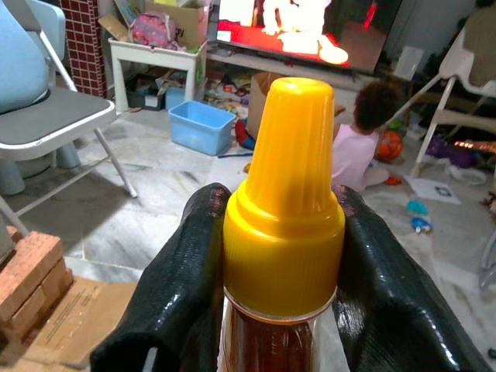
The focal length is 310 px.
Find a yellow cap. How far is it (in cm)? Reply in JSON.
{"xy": [284, 221], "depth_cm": 6.5}
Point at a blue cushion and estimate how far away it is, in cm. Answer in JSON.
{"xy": [23, 65], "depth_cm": 88.1}
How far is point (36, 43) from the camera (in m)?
1.00
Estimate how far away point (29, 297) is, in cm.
71.2
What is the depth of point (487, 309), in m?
1.06
